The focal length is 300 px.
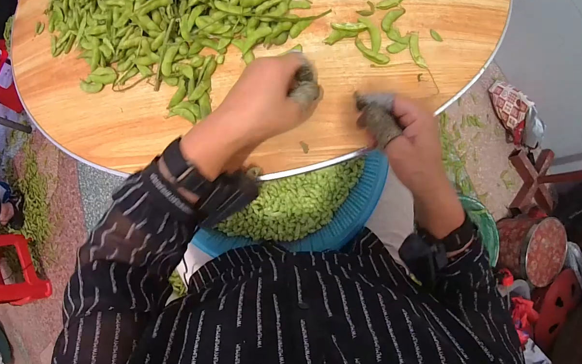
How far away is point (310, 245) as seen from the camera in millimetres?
532

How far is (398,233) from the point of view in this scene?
19.22 inches

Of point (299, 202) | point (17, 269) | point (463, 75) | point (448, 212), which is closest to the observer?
point (448, 212)

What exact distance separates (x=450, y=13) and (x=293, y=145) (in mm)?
303

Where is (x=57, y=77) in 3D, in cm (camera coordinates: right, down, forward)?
(-39.0, -16.6, 35.9)

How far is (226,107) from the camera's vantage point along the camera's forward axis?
0.257 metres

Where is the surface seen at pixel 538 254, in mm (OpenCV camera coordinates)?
(840, 268, 724)

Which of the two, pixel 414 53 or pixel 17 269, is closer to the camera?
pixel 414 53

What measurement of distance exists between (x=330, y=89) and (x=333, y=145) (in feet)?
0.223

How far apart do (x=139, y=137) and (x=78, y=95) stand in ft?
0.491

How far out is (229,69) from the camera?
1.135 ft

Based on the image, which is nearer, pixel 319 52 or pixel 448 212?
pixel 448 212

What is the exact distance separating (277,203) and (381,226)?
205 millimetres

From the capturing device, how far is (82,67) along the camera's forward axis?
0.360 m

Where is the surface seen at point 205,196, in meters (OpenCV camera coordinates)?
(-0.082, 0.014, 0.276)

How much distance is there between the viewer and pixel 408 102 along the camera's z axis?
0.254m

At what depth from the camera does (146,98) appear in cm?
34.7

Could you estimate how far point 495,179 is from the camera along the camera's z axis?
1036mm

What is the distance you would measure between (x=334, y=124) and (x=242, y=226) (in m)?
0.321

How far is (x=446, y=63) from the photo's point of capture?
1.076 feet

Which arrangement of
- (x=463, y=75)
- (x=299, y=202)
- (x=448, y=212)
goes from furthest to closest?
(x=299, y=202) > (x=463, y=75) > (x=448, y=212)

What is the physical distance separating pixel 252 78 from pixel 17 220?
1595 millimetres

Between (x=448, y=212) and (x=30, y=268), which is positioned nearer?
(x=448, y=212)
